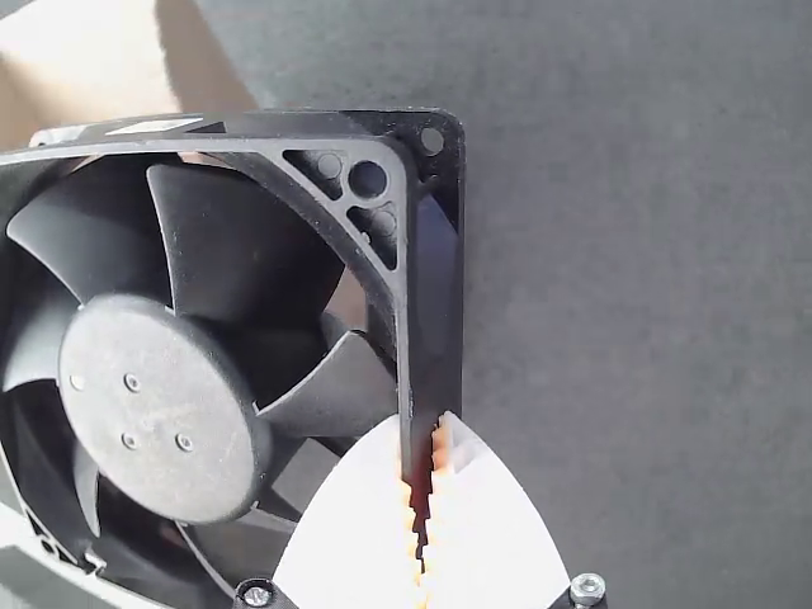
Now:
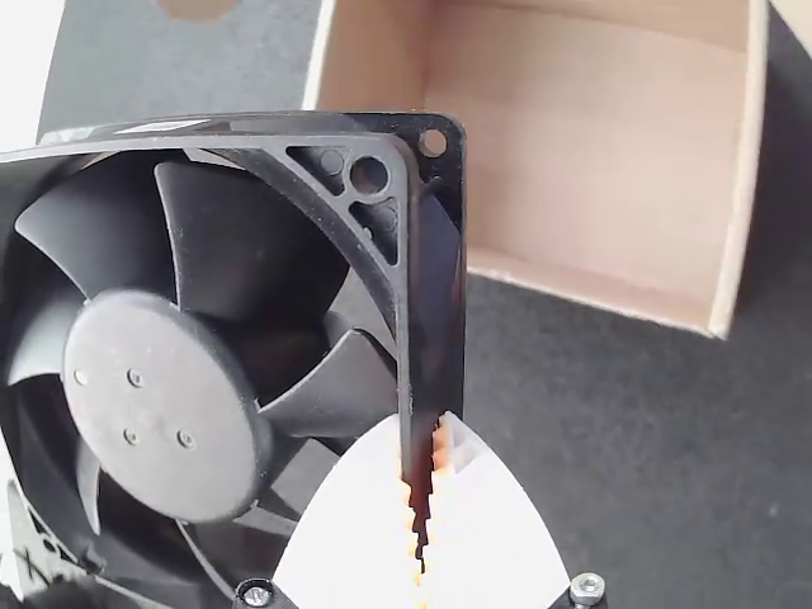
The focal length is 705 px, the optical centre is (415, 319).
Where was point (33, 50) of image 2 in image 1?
out of view
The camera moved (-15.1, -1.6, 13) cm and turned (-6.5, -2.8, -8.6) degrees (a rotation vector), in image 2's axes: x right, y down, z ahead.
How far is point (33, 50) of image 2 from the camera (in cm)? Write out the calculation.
Same point in image 1: out of view, so can't triangulate
Depth ~ 52.6 cm
